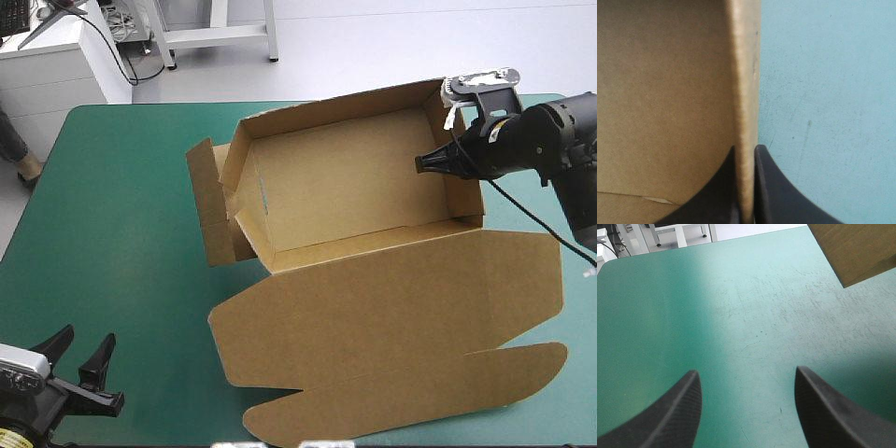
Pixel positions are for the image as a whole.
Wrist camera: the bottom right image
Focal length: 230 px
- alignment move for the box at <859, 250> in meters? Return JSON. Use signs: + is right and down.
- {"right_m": 0.116, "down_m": -0.059}
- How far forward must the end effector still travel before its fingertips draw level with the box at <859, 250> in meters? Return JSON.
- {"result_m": 0.147}
